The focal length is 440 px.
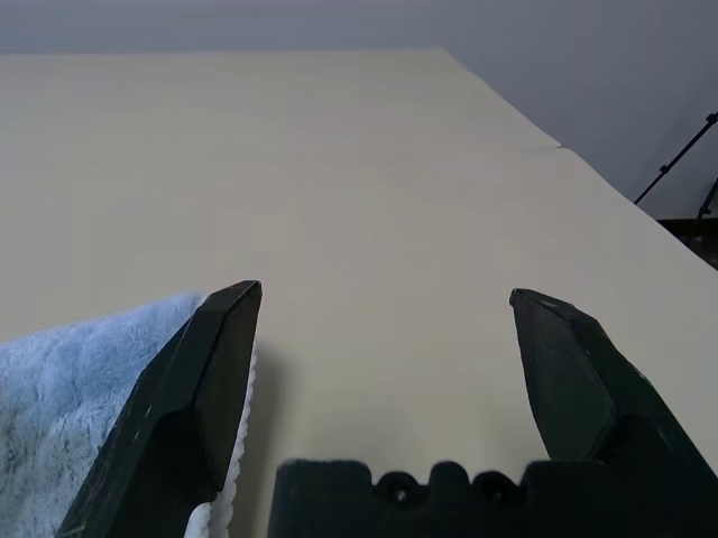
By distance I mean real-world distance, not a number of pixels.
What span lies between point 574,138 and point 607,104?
0.10 metres

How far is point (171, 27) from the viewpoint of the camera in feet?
2.30

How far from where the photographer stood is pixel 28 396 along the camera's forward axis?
14.8cm

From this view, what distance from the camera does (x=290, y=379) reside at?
0.669 feet

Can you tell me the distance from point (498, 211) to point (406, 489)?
272 mm

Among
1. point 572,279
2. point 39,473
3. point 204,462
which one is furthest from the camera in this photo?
point 572,279

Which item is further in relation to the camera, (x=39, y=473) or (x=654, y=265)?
(x=654, y=265)

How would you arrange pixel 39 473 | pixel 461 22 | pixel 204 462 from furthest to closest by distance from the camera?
pixel 461 22 > pixel 39 473 > pixel 204 462

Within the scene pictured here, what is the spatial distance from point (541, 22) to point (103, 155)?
84.5cm

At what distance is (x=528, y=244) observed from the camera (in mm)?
279

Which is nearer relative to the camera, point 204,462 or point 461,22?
point 204,462

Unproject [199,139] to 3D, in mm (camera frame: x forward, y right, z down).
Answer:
(396, -139, -117)

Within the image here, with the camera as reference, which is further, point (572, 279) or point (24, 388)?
point (572, 279)

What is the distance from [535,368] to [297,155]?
12.28 inches

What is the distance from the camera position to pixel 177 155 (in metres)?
0.37

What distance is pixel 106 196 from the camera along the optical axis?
12.42 inches

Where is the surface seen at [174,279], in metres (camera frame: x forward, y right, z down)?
(0.245, -0.099, 0.006)

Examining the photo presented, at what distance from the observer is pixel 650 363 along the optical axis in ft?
0.68

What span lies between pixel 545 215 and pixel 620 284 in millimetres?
72

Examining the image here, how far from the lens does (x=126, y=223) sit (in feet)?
0.95

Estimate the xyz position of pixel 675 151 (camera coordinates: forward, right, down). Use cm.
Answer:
(114.4, 84.5, -30.7)

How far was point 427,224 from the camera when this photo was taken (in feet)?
0.97

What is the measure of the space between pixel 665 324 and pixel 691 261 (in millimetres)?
67
